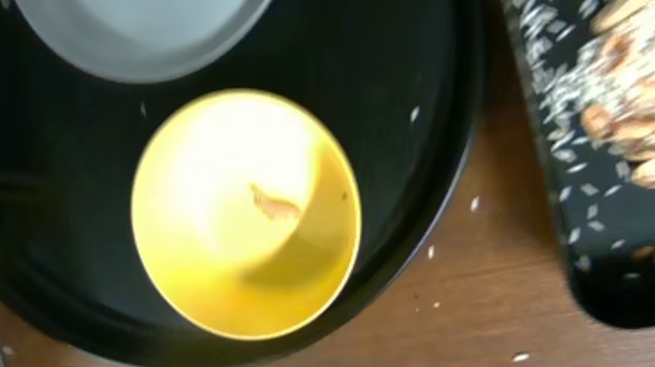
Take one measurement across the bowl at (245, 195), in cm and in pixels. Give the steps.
Actual span: about 12.3 cm
Edges: (246, 90), (246, 339)
Apparent span = 339 - 90 = 249 px
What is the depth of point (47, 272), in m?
0.377
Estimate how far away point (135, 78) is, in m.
0.326
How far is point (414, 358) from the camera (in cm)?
31.8
